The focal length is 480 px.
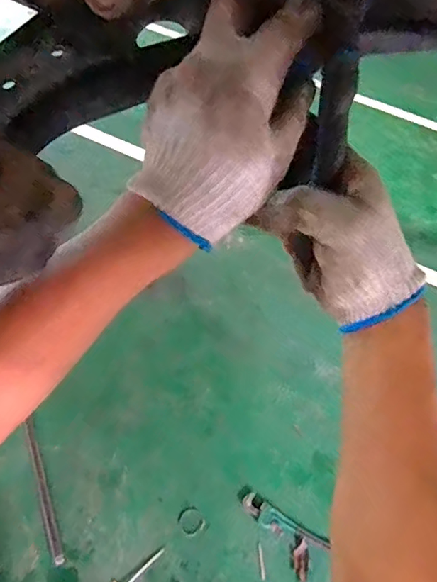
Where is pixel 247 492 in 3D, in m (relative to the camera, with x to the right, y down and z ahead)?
(0.089, 0.636, 1.538)

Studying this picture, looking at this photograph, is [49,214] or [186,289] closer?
[49,214]

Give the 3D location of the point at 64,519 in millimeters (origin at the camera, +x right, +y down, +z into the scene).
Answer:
(-448, 668, 1392)

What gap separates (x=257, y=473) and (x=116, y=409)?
0.52 meters

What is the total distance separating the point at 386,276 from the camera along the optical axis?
30.7cm

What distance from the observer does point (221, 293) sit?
2.04 m

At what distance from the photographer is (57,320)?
279mm

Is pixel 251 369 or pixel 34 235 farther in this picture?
pixel 251 369

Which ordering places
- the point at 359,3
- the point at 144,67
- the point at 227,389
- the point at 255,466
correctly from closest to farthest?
1. the point at 359,3
2. the point at 144,67
3. the point at 255,466
4. the point at 227,389

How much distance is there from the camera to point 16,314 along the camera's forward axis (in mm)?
277

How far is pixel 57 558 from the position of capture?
1.31 meters

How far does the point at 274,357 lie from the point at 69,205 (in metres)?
1.79

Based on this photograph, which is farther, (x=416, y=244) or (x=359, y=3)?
(x=416, y=244)

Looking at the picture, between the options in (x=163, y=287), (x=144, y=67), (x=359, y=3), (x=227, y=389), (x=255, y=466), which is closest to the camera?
(x=359, y=3)

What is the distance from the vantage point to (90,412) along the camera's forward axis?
163.2 centimetres

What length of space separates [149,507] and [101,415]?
0.34 metres

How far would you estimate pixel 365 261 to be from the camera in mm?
302

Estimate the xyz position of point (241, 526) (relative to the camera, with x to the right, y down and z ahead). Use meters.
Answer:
(0.068, 0.710, 1.468)

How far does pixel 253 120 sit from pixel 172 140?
0.05 m

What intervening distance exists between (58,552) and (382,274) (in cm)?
135.7

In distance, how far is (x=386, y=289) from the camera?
12.25 inches

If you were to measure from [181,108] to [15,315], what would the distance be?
0.496 ft

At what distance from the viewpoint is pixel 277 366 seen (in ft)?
6.11
